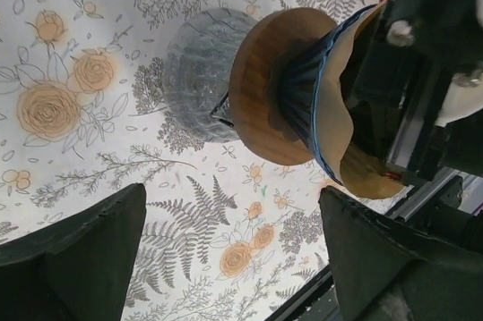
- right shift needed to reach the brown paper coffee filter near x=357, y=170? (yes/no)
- Yes
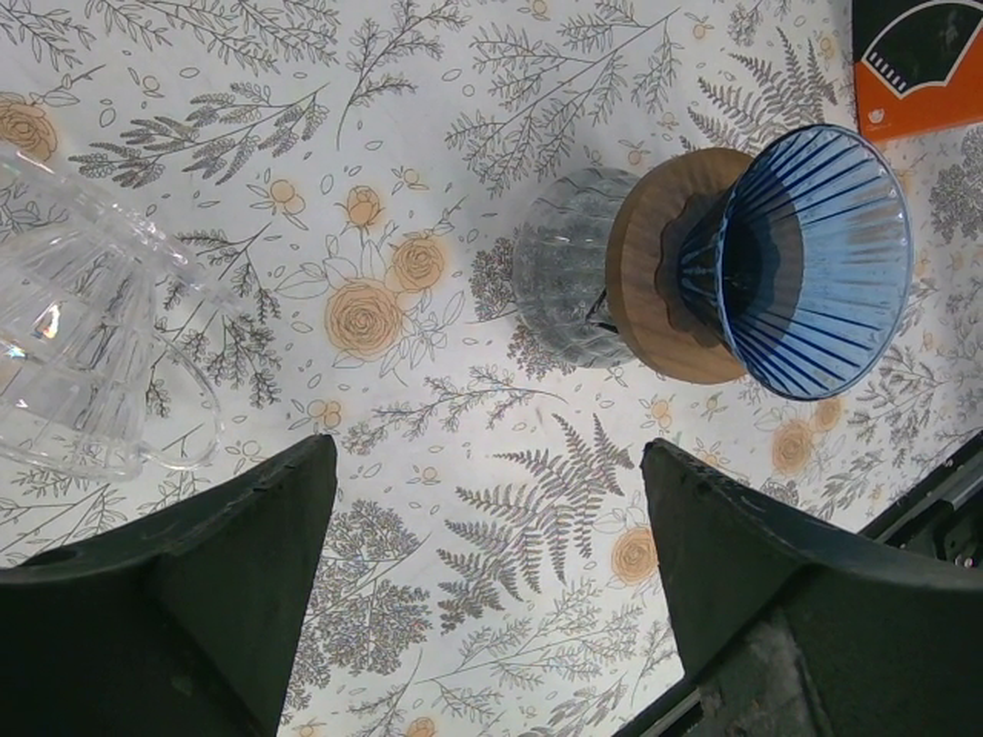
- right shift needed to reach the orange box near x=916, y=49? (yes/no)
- Yes
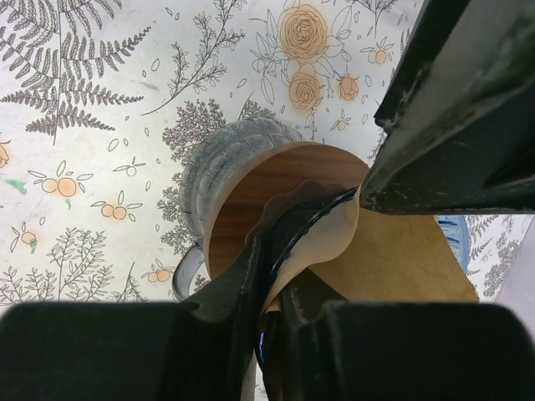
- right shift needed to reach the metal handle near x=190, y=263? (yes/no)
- No
